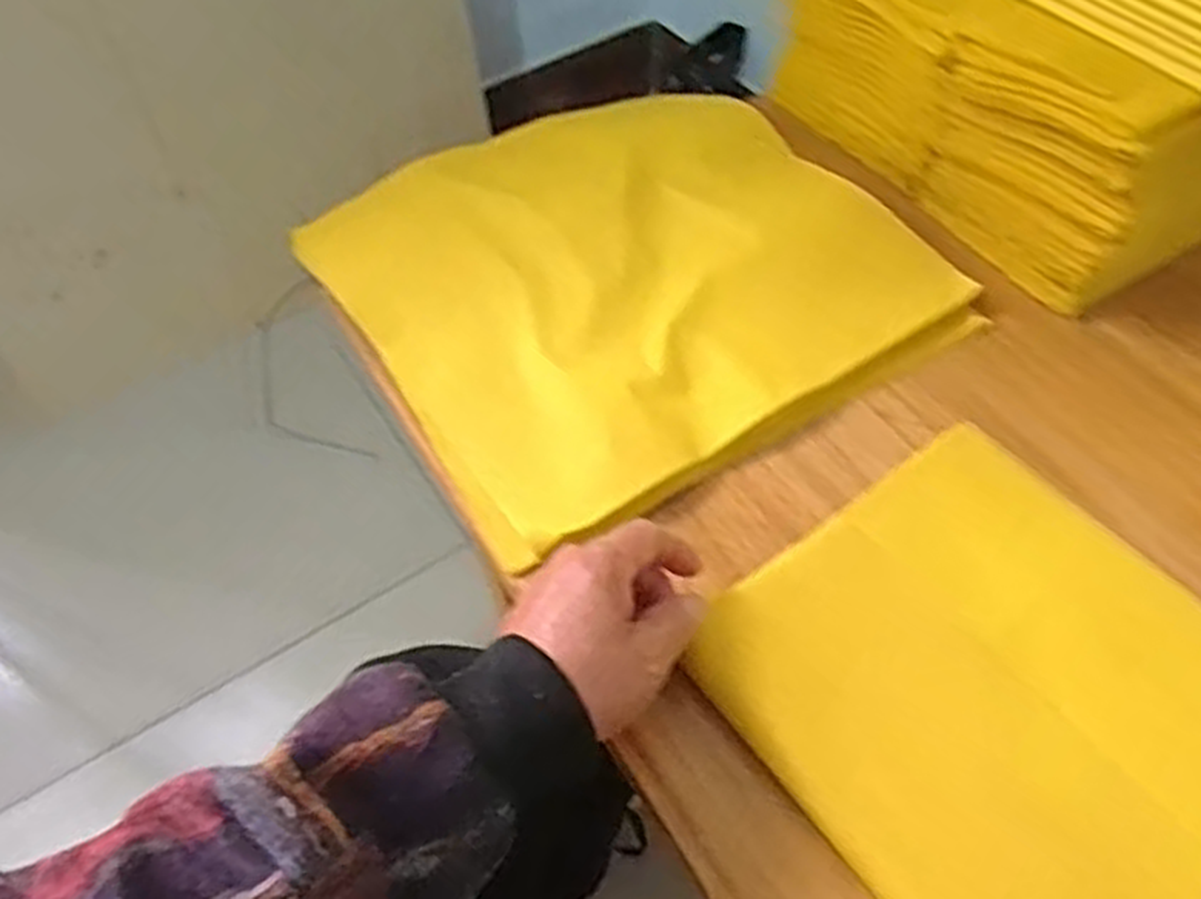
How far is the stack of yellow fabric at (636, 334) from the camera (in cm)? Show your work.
Opposite edges: (485, 549), (974, 281)
Physical size ~ 33.0 cm
Apparent size = sqrt((974 - 485)**2 + (549 - 281)**2) = 558 px
Focal length ~ 990 px
Depth = focal length * physical size / apparent size = 990 * 33.0 / 558 = 58.5 cm
